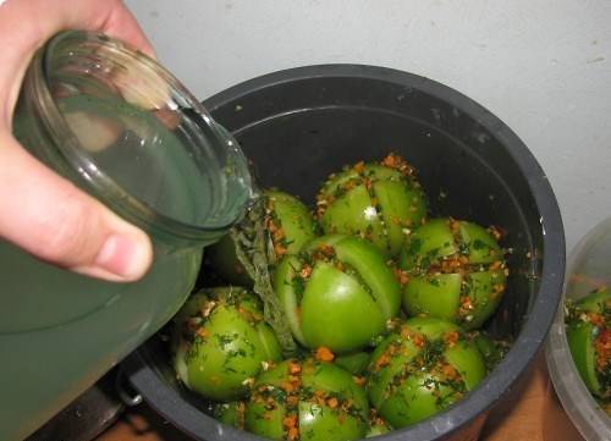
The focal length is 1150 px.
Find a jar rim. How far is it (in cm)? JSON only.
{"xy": [87, 163], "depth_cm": 44.2}
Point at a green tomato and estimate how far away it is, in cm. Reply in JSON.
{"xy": [337, 293], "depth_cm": 60.6}
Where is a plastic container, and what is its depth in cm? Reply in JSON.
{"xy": [452, 182], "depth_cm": 66.3}
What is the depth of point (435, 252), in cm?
62.9
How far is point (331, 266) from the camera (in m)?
0.61
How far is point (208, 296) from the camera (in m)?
0.63
